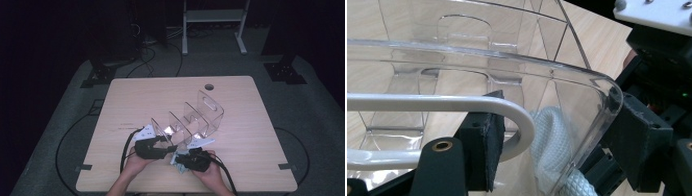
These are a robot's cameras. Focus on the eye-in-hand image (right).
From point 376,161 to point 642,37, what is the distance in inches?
5.84

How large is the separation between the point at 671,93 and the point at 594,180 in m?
0.073

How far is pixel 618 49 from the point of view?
0.384m

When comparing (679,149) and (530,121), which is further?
(530,121)

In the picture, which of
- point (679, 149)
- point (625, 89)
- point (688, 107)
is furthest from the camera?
point (625, 89)

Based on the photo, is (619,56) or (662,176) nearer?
(662,176)

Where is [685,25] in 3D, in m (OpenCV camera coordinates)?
(0.076, -0.033, 0.097)

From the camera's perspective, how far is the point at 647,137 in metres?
0.066

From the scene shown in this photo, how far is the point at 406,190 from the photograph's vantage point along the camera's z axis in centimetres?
6.5

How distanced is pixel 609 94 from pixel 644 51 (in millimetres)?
76

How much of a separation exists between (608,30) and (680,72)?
336 mm

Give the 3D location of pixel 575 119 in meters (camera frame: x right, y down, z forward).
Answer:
(0.022, 0.008, 0.087)

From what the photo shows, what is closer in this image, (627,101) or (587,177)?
(627,101)

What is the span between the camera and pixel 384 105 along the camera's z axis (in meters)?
0.078

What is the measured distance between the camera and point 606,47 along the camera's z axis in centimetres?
38.3

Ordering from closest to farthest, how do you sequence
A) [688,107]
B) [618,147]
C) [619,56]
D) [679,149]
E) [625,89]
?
[679,149] → [618,147] → [688,107] → [625,89] → [619,56]

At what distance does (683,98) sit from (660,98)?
0.016 m

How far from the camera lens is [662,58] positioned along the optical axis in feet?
0.402

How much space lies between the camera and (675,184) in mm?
64

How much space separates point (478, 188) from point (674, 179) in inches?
2.38

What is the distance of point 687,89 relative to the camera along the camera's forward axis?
0.417 feet

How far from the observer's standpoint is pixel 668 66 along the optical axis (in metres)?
0.129

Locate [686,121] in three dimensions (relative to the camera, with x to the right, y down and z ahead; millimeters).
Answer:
(93, 13, 120)
